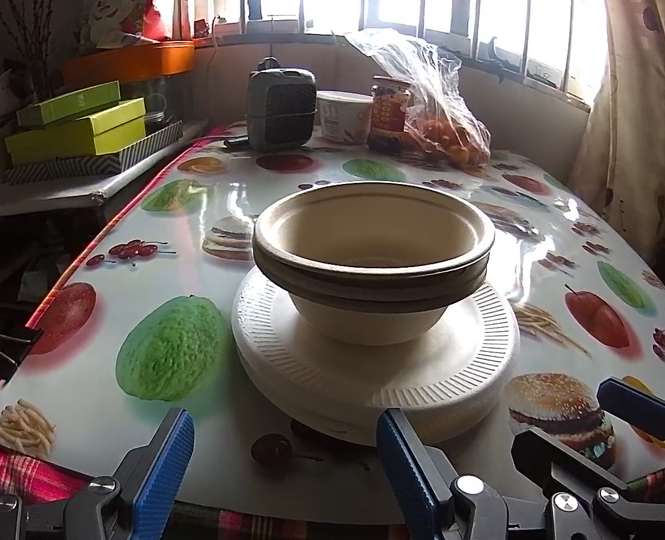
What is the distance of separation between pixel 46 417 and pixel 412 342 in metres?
0.222

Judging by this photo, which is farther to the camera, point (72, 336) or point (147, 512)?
point (72, 336)

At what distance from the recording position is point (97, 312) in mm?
220

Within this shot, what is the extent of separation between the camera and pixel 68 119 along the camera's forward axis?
0.424m

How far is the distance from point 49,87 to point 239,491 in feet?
3.219

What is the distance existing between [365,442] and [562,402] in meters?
0.148

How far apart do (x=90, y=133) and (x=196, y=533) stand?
1.861ft

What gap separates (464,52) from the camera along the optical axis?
73.7cm

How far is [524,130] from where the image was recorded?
0.787m

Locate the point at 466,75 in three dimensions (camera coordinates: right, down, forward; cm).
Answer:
(33.8, -48.0, 73.2)

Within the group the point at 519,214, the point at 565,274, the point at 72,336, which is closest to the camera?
the point at 72,336

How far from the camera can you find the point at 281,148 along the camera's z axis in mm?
545

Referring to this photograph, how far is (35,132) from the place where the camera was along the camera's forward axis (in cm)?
43.5

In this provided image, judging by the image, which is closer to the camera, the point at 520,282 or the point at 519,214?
the point at 520,282

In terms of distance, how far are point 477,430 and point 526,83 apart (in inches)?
35.77

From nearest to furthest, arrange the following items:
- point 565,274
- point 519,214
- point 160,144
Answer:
point 565,274, point 519,214, point 160,144

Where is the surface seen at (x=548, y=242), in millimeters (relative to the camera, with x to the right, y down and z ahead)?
(274, -44, 391)

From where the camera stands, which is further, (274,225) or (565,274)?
(565,274)

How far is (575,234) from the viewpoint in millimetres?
438

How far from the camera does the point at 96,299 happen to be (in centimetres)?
23.1

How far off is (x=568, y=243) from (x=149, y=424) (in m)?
0.503

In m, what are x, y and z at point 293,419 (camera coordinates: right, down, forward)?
(-0.019, 0.076, 0.169)

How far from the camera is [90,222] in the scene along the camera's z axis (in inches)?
18.84
